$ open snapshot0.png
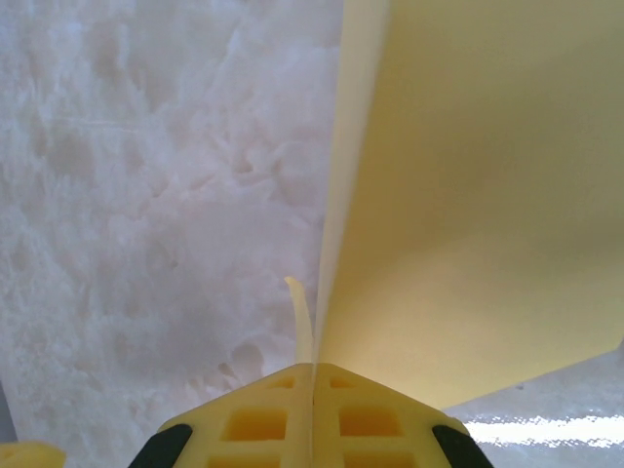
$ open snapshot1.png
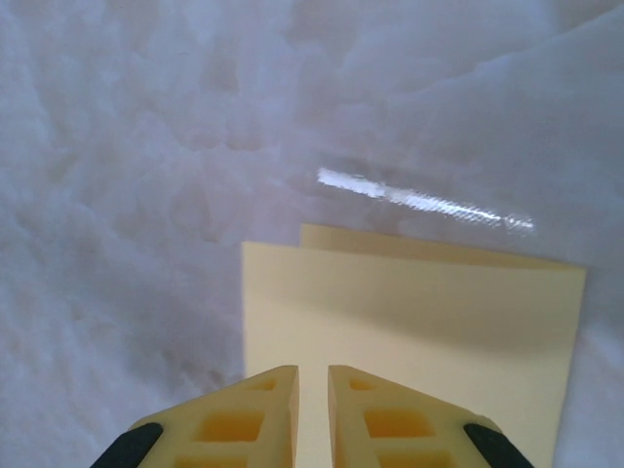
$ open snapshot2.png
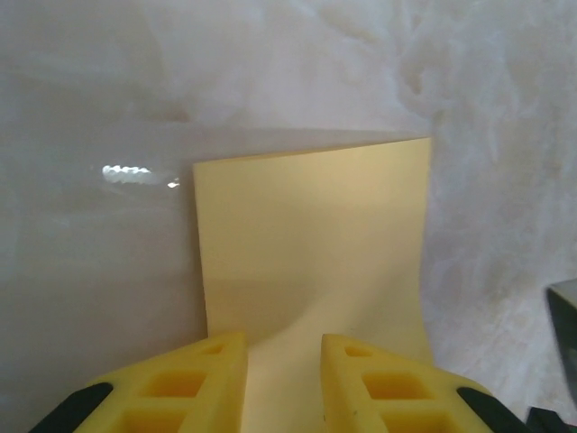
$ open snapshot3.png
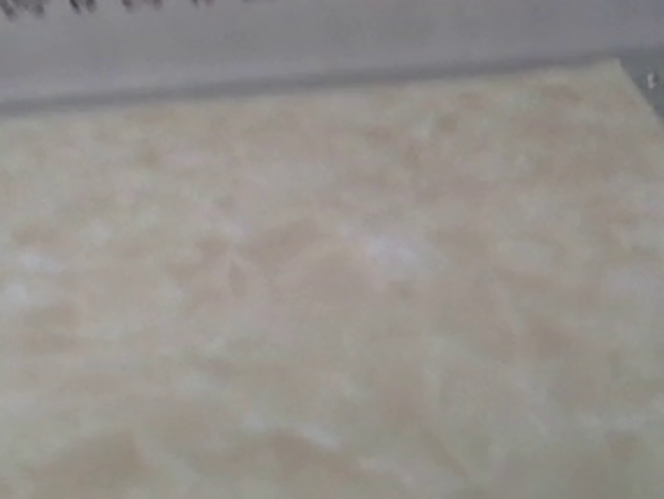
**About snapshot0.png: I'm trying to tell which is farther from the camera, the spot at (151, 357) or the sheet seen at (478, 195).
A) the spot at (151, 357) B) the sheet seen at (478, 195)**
A) the spot at (151, 357)

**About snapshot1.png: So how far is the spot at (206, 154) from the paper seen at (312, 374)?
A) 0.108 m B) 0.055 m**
A) 0.108 m

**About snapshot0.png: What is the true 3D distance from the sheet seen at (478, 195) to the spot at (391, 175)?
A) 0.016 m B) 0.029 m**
B) 0.029 m

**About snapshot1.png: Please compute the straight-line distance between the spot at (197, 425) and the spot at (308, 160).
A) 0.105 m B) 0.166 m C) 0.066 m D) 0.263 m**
A) 0.105 m

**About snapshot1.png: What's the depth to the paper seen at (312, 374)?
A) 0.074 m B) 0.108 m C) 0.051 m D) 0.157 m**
D) 0.157 m

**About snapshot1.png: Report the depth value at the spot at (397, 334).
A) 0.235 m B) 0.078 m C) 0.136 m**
C) 0.136 m

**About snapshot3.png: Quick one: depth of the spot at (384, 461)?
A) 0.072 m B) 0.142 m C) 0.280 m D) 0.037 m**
C) 0.280 m

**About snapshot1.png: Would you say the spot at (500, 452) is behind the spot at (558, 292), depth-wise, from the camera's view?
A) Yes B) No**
B) No

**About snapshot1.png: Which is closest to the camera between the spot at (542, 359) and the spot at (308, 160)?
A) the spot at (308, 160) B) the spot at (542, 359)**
B) the spot at (542, 359)

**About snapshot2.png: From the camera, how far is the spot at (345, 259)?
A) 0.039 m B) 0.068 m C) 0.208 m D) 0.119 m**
D) 0.119 m

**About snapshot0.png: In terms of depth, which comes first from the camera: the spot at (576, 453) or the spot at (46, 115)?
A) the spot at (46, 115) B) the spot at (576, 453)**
B) the spot at (576, 453)

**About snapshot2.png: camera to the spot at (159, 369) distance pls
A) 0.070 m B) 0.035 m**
A) 0.070 m

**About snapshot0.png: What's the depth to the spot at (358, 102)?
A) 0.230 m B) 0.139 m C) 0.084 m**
B) 0.139 m

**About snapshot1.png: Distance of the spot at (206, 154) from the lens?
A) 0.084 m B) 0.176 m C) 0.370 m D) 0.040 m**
B) 0.176 m

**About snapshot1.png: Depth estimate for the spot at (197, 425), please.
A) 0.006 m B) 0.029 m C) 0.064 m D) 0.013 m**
C) 0.064 m

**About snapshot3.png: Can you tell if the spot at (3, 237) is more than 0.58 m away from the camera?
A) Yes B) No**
B) No

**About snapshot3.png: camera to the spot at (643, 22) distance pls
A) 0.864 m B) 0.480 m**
B) 0.480 m

